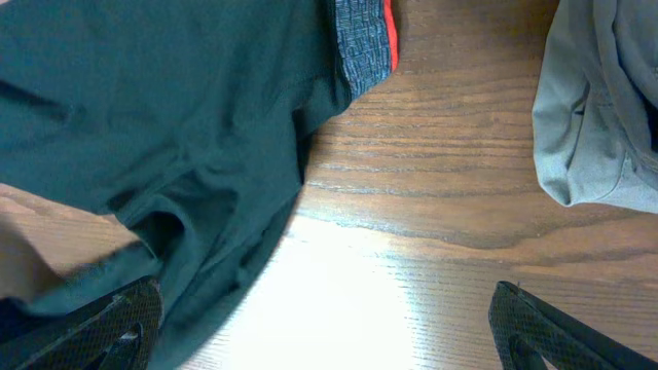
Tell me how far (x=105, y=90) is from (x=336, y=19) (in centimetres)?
21.5

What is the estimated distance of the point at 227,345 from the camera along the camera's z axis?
0.958 feet

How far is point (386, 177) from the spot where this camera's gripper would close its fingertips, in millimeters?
161

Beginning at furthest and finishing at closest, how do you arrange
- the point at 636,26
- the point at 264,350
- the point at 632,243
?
the point at 264,350
the point at 632,243
the point at 636,26

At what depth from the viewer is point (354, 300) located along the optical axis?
0.854 ft

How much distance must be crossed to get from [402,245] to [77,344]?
21.1 cm

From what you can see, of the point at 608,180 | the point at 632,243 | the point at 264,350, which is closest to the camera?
the point at 608,180

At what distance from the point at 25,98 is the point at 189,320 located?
262mm

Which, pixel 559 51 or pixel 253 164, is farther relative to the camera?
pixel 253 164

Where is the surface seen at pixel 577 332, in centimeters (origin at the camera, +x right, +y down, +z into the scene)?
(5.0, 3.0, 6.6)

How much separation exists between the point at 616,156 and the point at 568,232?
0.063 m

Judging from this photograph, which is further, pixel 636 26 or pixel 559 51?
pixel 559 51

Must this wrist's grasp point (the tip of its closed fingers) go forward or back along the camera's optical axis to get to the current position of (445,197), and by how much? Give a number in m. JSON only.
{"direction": "forward", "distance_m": 0.141}

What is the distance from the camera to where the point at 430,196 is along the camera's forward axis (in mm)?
238

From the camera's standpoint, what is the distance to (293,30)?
237 mm

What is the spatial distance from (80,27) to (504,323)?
37.7 cm

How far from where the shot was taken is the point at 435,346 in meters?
0.249

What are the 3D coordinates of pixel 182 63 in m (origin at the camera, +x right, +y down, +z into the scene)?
(-0.118, -0.099, 0.272)

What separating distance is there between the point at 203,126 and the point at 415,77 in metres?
0.171

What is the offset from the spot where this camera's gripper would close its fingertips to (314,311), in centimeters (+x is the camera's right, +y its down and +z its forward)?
(-0.9, 6.9, 17.4)

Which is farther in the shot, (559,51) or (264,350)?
(264,350)

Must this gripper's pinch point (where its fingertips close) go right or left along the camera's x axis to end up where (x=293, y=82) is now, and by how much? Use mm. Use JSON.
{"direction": "left", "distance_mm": 23}

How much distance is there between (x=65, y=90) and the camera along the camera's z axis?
30.2 centimetres

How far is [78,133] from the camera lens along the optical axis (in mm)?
304

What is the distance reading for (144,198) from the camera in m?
0.291

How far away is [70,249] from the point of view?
1.062 feet

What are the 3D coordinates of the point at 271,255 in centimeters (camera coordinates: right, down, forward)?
(-4.4, 5.9, 27.2)
